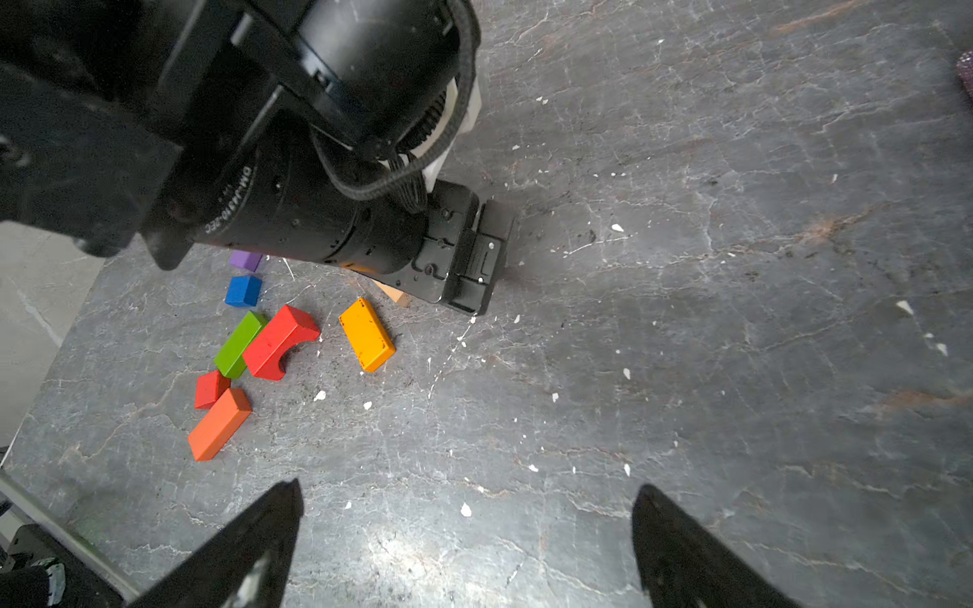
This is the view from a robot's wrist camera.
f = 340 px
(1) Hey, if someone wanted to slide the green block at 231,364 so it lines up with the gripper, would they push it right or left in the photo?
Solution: Right.
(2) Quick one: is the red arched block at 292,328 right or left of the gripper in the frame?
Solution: Left.
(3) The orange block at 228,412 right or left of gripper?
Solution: Left.
